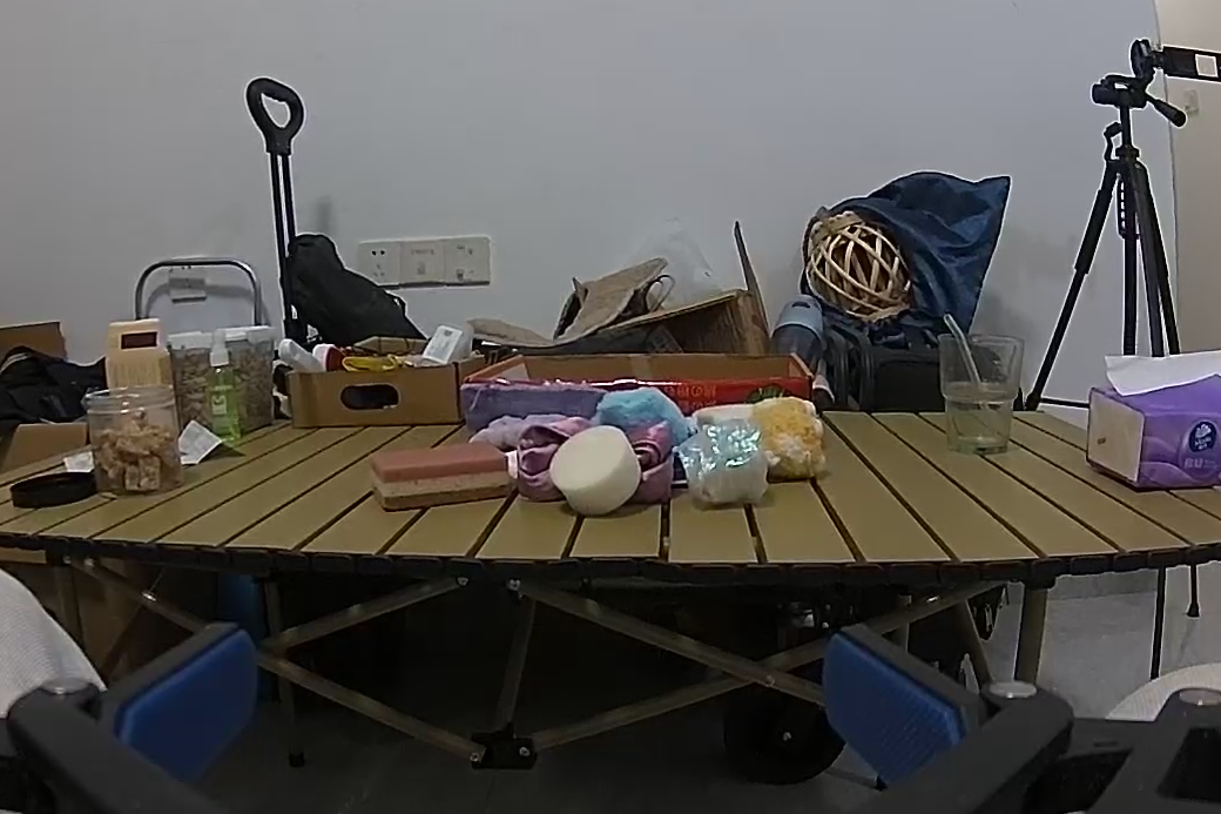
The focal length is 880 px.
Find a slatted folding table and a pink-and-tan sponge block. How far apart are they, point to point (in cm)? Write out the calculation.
Slatted folding table: at (950, 505), depth ≈ 58.7 cm
Pink-and-tan sponge block: at (440, 476), depth ≈ 66.7 cm
Difference across the image ≈ 37.5 cm
Depth difference = 66.7 − 58.7 = 8.0 cm
Straight-line distance = √(difference across the image² + depth difference²) = √(37.5² + 8.0²) = 38.3 cm
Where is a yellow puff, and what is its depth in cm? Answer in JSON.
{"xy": [789, 434], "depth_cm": 67.7}
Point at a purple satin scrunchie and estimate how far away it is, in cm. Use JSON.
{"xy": [541, 457], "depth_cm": 66.3}
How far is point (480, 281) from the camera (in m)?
1.610
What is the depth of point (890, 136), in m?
1.461
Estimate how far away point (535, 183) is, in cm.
156.6
